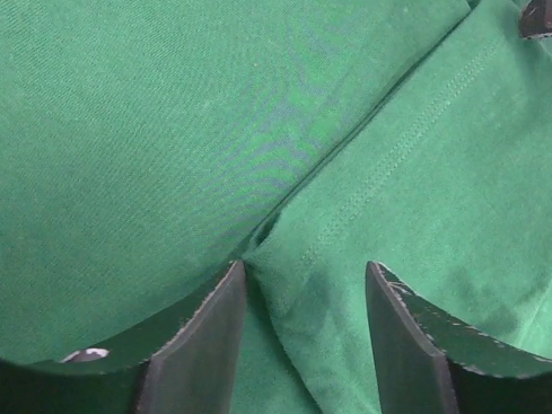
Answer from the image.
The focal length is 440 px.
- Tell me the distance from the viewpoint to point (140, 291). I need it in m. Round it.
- 0.14 metres
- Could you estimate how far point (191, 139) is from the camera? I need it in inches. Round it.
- 6 inches
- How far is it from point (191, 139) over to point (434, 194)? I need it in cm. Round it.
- 10 centimetres
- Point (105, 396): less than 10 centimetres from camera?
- yep
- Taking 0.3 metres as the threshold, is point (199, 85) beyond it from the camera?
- nope
